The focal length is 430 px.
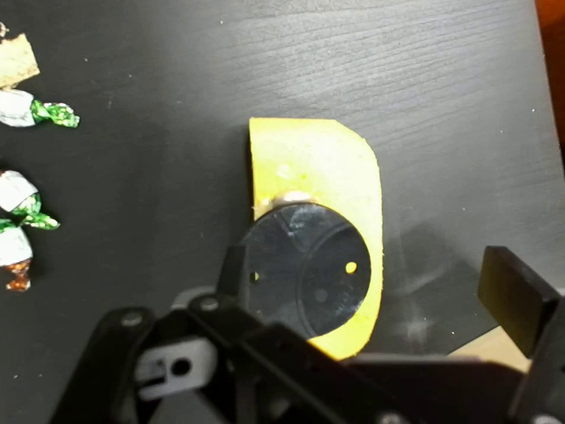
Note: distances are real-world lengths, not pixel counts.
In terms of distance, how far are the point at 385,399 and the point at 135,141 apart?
9.70 inches

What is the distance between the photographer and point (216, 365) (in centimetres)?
11.3

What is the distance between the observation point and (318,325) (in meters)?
0.221

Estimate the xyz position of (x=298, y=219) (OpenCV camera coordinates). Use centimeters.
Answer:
(0.8, 0.4, 21.4)

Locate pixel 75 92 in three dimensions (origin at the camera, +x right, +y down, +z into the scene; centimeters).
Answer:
(-13.0, -7.5, 27.1)

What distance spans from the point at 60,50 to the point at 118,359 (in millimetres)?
241

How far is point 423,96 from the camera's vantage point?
0.291 meters

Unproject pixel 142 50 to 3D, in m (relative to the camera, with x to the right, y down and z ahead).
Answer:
(-0.088, -0.101, 0.271)

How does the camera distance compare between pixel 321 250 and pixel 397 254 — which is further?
pixel 397 254

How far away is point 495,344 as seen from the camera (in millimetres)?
305

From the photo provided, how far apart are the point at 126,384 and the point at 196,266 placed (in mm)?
211

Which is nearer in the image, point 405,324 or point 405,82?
point 405,82

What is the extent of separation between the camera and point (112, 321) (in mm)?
105

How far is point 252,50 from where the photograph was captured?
0.277 m

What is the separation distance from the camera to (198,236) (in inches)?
11.49

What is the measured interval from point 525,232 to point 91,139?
1.004 feet

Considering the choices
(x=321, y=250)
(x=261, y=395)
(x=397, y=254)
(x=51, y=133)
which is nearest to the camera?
(x=261, y=395)

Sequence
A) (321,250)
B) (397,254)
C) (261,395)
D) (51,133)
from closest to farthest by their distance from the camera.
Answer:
(261,395)
(321,250)
(51,133)
(397,254)

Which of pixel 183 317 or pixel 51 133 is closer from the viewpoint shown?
pixel 183 317

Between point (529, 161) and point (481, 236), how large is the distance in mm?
62

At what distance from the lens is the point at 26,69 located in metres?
0.267

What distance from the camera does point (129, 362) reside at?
0.092 meters
